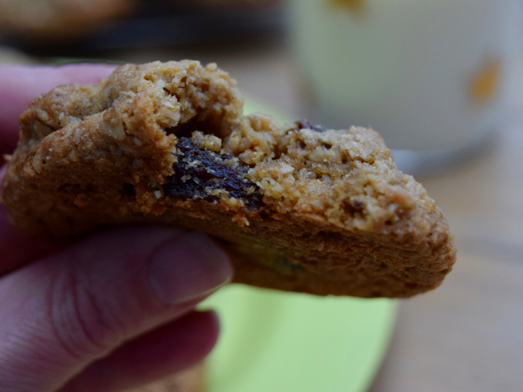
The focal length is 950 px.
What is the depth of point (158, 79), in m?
0.148
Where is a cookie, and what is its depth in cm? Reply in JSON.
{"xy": [225, 182], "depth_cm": 14.7}
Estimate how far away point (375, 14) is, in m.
0.255
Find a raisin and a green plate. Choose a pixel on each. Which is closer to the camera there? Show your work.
Raisin: pixel (209, 175), depth ≈ 14.8 cm
Green plate: pixel (296, 338), depth ≈ 21.6 cm
Comparison: 14.8 < 21.6
Closer to the camera: raisin
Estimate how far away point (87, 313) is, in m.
0.169
